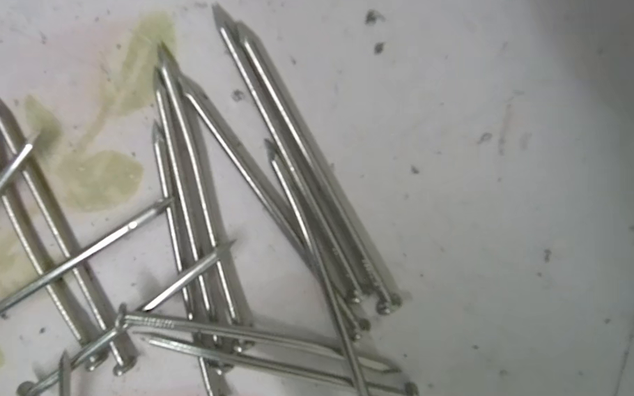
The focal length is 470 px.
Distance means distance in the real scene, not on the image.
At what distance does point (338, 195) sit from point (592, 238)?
0.061 m

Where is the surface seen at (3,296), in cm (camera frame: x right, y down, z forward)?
(-8.9, 2.6, 11.9)

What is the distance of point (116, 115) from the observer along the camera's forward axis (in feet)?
0.364

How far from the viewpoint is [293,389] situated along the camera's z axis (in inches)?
5.13

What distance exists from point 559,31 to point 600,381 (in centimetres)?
8.3

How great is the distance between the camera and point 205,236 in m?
0.119

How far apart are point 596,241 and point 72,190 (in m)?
0.131

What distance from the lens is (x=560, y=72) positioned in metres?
0.117

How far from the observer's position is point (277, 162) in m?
0.115

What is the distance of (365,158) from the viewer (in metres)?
0.118

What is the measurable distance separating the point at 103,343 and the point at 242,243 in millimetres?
47

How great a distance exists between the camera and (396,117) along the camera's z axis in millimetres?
116

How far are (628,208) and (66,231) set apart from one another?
13.9 cm

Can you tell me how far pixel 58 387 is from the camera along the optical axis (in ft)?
0.388

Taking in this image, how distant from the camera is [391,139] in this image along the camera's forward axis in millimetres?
117

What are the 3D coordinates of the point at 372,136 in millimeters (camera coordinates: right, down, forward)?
(12, -14, 117)

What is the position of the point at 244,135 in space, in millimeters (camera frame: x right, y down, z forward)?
(-19, -14, 114)

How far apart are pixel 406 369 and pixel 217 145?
0.075 m
